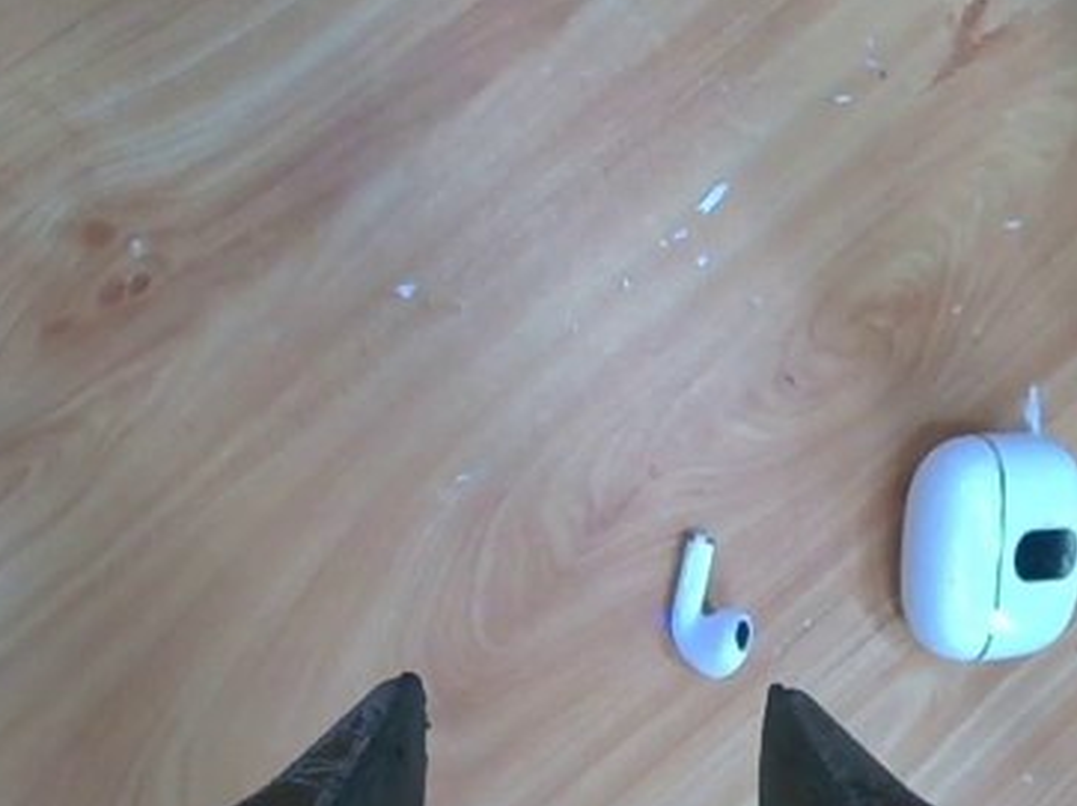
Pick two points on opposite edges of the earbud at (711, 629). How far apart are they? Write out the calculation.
Actual span ≈ 2.6 cm
Opposite edges: (681, 565), (732, 673)
Span in the image = √((732 - 681)² + (673 - 565)²) = 119 px
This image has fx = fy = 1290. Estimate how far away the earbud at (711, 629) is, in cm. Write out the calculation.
Distance from the camera = focal length · actual span / span in the image = 1290 · 2.6 / 119 = 28.2 cm
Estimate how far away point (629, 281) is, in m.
0.275
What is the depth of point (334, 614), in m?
0.265
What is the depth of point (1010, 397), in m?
0.315
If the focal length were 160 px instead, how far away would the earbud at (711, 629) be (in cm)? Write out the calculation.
Distance from the camera = focal length · actual span / span in the image = 160 · 2.6 / 119 = 3.5 cm
